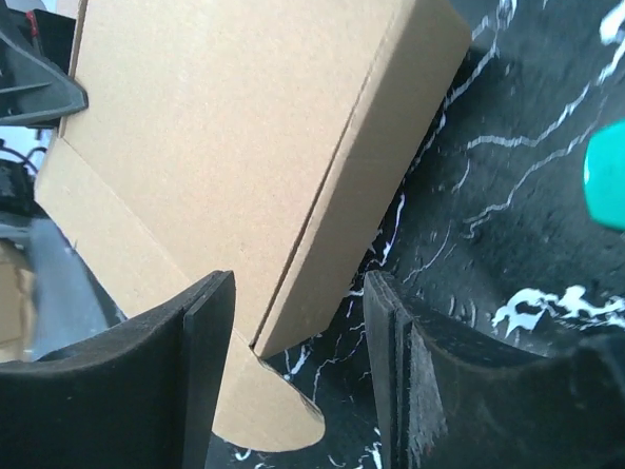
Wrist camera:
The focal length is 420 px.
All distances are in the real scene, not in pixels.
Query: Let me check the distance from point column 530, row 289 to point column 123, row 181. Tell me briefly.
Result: Roughly 0.251 metres in a straight line.
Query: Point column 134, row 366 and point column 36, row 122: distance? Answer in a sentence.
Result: I'd say 0.347 metres.
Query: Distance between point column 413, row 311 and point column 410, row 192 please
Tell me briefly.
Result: 0.140 metres
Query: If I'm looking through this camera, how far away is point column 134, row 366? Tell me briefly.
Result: Estimated at 0.067 metres.
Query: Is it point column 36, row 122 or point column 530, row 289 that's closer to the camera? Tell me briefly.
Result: Point column 530, row 289, I think.
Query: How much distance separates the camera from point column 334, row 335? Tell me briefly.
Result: 0.271 metres or so.
